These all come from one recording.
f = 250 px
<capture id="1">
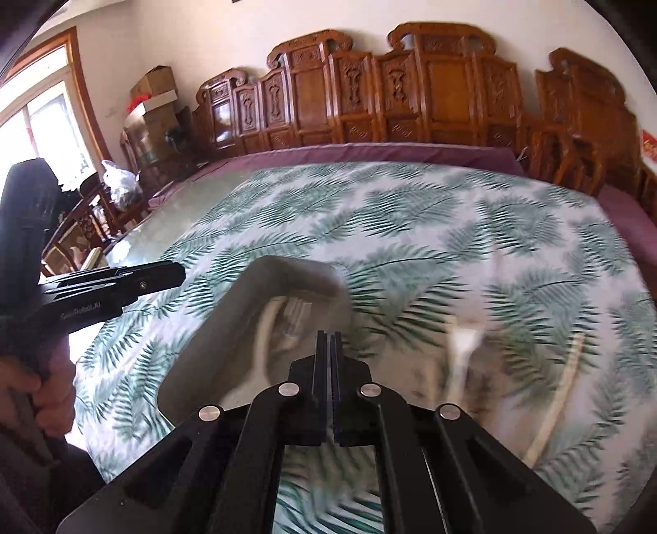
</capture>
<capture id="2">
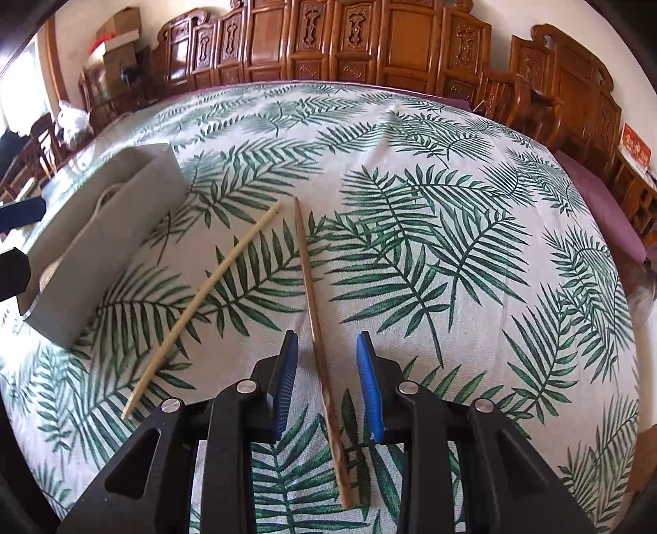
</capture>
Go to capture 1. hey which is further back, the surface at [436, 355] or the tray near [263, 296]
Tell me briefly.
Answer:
That's the tray near [263, 296].
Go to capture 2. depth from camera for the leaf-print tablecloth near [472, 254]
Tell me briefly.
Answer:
166 mm from the camera.
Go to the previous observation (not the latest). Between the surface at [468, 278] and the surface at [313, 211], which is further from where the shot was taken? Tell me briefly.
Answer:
The surface at [313, 211] is more distant.
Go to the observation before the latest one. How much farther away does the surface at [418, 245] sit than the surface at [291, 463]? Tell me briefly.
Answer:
162 mm behind.
